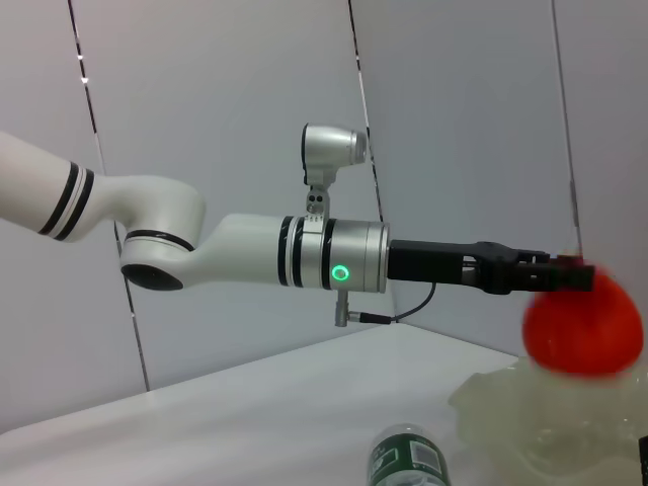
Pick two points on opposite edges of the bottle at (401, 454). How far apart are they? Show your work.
True size: about 5.3 cm
Endpoints: (370, 454), (441, 454)
Size in the image = 441 - 370 = 71 px
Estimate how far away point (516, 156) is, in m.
0.692
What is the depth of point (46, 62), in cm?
80.4
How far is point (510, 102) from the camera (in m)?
0.682
